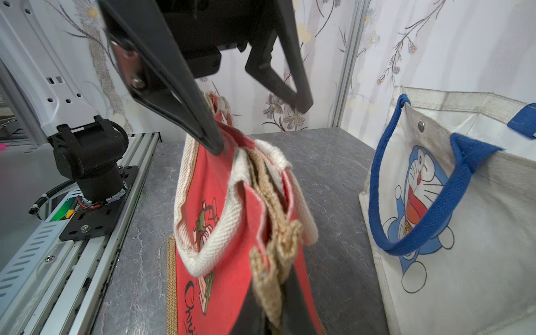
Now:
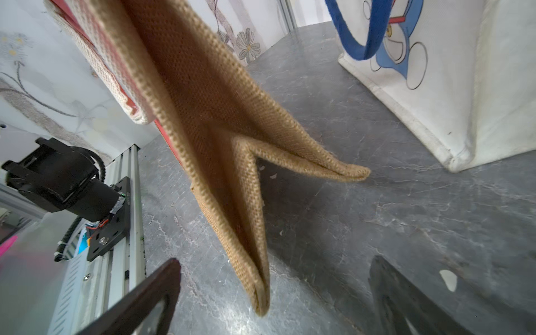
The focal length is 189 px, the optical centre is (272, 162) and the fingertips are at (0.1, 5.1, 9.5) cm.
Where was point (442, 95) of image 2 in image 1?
[424, 328]
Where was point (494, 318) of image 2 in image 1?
out of view
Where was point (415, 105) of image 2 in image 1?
[401, 306]
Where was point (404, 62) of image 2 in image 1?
[407, 262]
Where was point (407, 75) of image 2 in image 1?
[405, 273]
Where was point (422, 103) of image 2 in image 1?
[407, 311]
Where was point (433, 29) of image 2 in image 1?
[438, 274]
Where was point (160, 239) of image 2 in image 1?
[135, 267]
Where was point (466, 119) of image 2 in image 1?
out of view
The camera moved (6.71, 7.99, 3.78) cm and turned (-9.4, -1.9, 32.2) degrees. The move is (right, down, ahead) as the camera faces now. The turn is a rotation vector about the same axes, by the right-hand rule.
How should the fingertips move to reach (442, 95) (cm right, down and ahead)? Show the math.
In image 1: (424, 328)
Lens distortion: small, but non-square pixels can throw off triangulation
Estimated depth ≈ 18.1 cm
Right of the camera ≈ 16.3 cm
Down from the camera ≈ -6.0 cm
From the fingertips = (right, down, depth) - fingertips = (16.3, -6.0, 18.1) - (0.1, 5.1, 9.5) = (16.2, -11.1, 8.6) cm
Between the fingers? no
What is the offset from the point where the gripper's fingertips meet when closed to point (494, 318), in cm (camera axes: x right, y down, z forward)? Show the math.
In image 1: out of view, so can't triangulate
Estimated depth ≈ 11.4 cm
Right of the camera ≈ 13.4 cm
Down from the camera ≈ 8.9 cm
From the fingertips = (right, down, depth) - fingertips = (13.4, 8.9, 11.4) - (0.1, 5.1, 9.5) = (13.3, 3.8, 1.9) cm
Between the fingers? no
